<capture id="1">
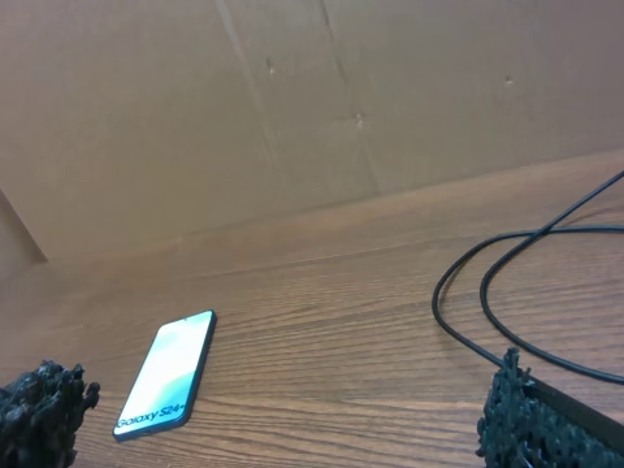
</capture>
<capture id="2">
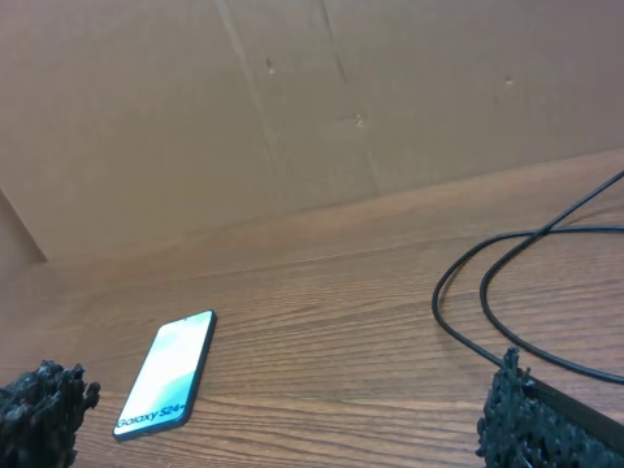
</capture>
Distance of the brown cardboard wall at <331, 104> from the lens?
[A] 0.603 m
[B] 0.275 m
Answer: [A] 0.603 m
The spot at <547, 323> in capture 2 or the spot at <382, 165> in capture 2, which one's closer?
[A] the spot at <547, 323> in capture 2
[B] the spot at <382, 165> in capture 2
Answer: [A] the spot at <547, 323> in capture 2
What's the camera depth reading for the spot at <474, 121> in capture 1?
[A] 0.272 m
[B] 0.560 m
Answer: [B] 0.560 m
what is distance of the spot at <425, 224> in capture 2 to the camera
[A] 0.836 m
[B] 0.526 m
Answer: [B] 0.526 m
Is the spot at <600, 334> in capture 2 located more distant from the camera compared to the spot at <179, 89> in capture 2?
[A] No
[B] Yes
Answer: [A] No
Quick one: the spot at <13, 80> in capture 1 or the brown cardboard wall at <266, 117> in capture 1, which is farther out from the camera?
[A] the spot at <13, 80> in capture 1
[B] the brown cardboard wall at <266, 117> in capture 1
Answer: [A] the spot at <13, 80> in capture 1
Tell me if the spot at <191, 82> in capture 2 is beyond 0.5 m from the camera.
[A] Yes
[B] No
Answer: [A] Yes
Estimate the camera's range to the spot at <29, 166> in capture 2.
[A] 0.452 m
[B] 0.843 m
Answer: [B] 0.843 m
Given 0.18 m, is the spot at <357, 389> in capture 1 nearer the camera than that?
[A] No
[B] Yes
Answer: [A] No
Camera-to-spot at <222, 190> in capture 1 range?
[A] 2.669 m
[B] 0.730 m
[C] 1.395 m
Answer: [B] 0.730 m
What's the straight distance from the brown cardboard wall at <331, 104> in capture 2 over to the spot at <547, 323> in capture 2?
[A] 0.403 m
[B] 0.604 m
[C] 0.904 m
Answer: [A] 0.403 m
